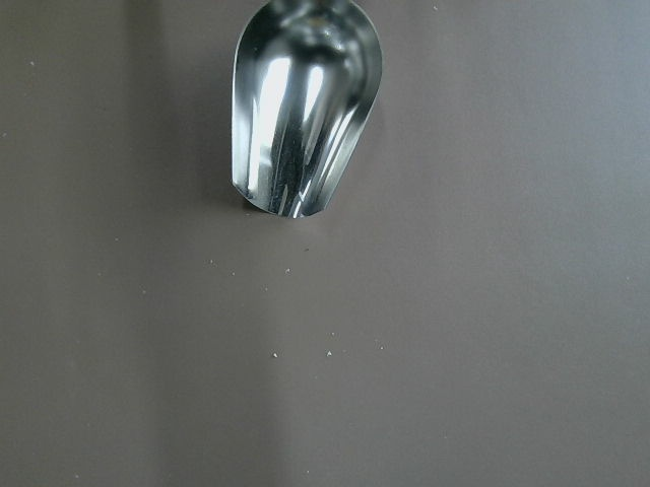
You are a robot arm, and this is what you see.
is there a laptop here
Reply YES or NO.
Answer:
NO
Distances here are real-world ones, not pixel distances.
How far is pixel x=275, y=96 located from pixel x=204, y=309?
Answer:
0.159 meters
